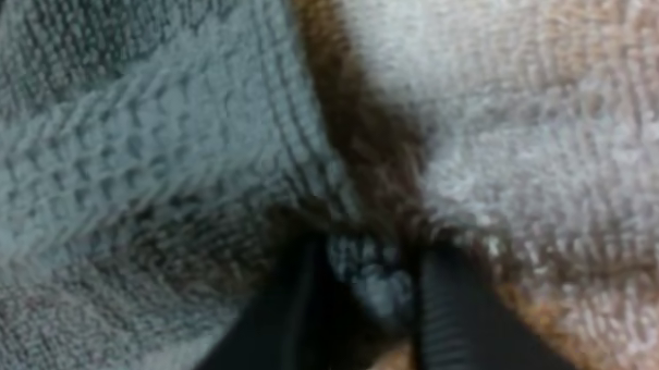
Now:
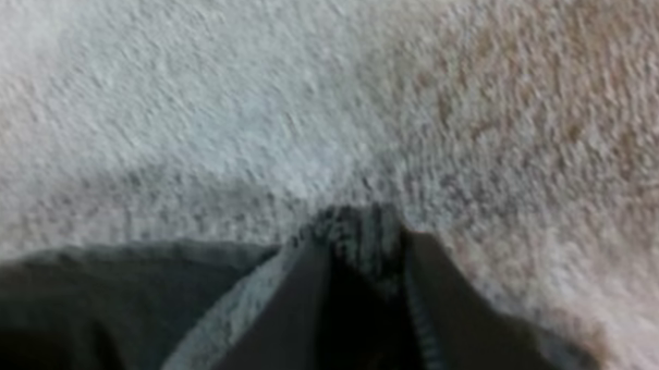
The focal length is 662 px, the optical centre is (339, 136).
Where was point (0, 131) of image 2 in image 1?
out of view
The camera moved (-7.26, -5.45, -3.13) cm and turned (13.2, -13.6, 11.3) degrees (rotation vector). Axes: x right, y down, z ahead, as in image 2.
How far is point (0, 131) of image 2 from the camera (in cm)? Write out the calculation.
Same point in image 1: out of view, so can't triangulate
Depth ≈ 25.3 cm
